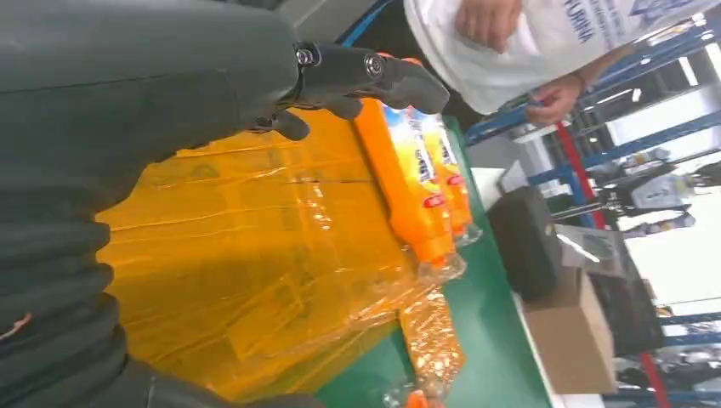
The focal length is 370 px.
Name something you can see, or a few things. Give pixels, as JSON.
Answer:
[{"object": "sheet", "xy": [256, 256]}]

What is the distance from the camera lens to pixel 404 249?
49.5cm
